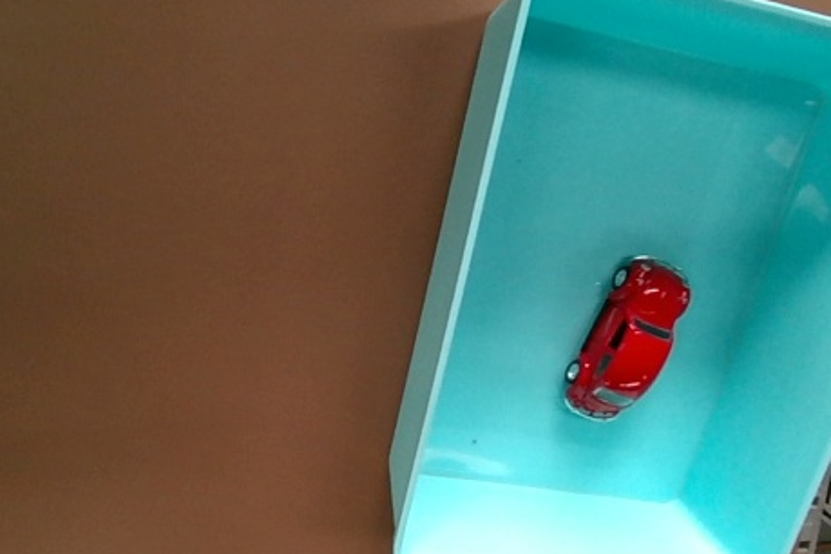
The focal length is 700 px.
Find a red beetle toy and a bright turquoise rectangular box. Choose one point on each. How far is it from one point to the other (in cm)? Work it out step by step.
Red beetle toy: pixel (625, 352), depth ≈ 43.7 cm
Bright turquoise rectangular box: pixel (743, 140), depth ≈ 43.9 cm
Gap in the image plane ≈ 15.4 cm
Depth gap = 43.9 − 43.7 = 0.2 cm
Total distance = √(gap in the image plane² + depth gap²) = √(15.4² + 0.2²) = 15.4 cm
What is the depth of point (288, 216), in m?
0.44
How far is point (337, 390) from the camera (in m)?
0.47
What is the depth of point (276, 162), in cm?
42.9
